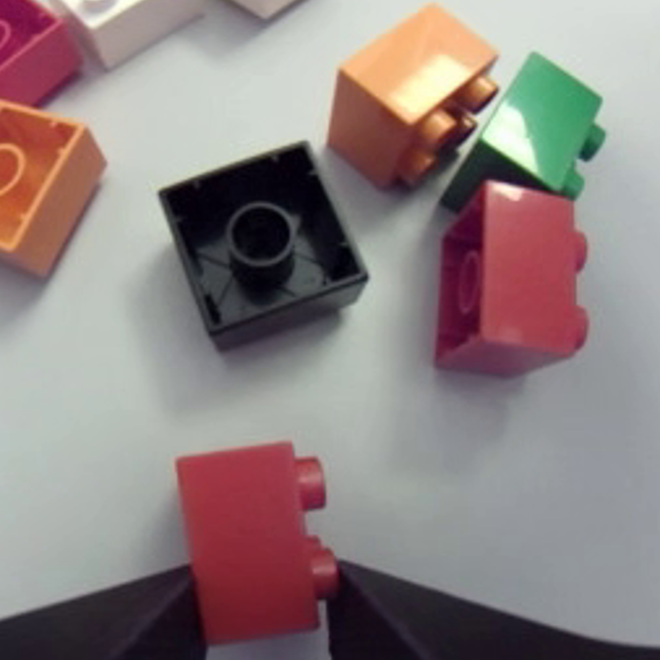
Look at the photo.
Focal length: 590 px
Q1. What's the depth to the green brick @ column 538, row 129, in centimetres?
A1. 9.9 centimetres.

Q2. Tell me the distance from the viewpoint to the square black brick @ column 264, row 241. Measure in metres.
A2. 0.116 metres from the camera.

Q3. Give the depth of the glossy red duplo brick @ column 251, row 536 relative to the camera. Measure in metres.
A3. It's about 0.092 metres away.

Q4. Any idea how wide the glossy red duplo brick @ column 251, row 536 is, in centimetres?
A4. Just about 1.9 centimetres.

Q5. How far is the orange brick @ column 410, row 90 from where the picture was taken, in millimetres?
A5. About 100 millimetres from the camera.

